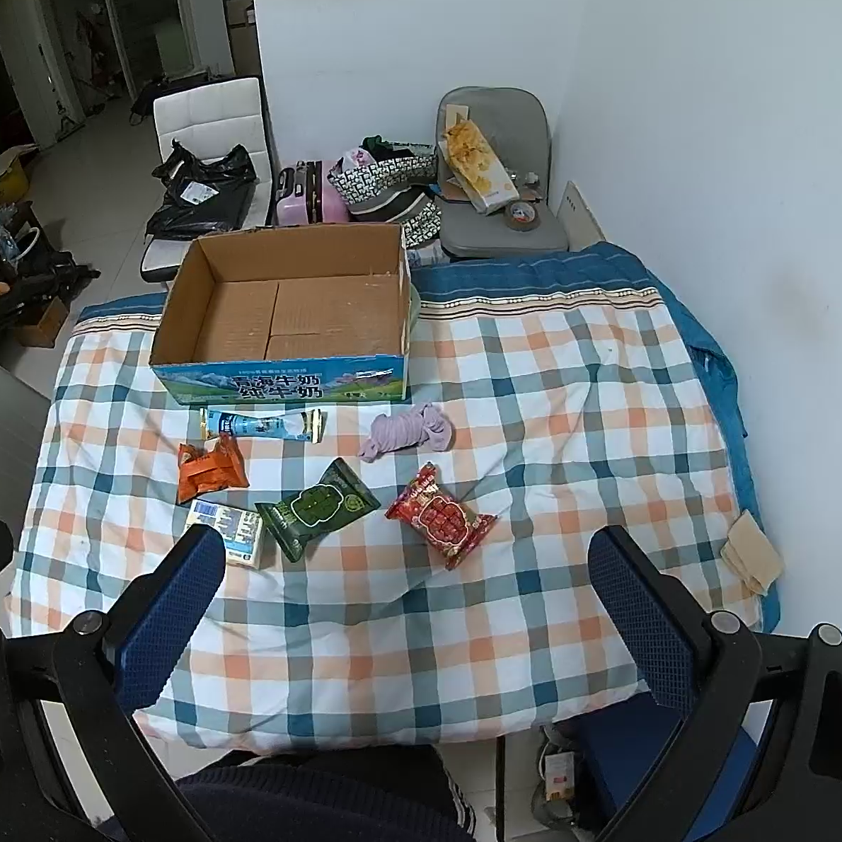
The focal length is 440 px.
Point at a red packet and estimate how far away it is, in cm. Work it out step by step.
Pixel: (439, 516)
Edge pixels: (405, 487), (476, 545)
Apparent size = sqrt((476 - 405)^2 + (545 - 487)^2) = 92 px
Physical size ≈ 11.7 cm
Depth = focal length * physical size / apparent size = 440 * 11.7 / 92 = 56.0 cm
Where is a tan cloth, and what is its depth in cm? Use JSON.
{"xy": [753, 551], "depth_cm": 49.3}
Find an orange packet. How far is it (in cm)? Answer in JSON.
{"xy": [211, 468], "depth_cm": 54.0}
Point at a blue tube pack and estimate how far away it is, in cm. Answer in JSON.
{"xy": [261, 426], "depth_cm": 59.5}
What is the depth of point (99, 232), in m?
1.902
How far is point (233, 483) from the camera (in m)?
0.550
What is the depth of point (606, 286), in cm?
76.5
